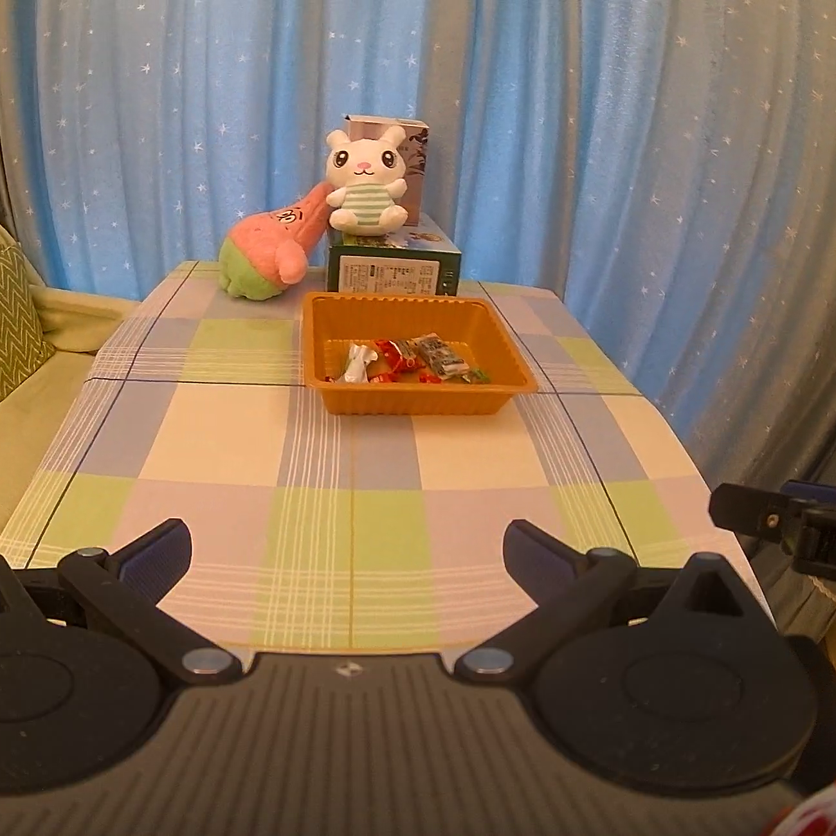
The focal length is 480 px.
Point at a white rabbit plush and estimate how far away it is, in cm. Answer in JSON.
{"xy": [366, 170], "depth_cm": 65.9}
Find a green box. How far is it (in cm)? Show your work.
Pixel: (412, 259)
Edge pixels: (328, 252), (460, 255)
Span in the image = sqrt((460 - 328)^2 + (255 - 252)^2) = 132 px
Actual span ≈ 20.1 cm
Distance from the camera = focal length * actual span / span in the image = 480 * 20.1 / 132 = 73.1 cm
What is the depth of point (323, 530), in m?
0.432
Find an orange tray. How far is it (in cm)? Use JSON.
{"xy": [337, 320], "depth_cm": 67.4}
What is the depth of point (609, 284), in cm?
97.8
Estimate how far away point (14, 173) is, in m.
1.075
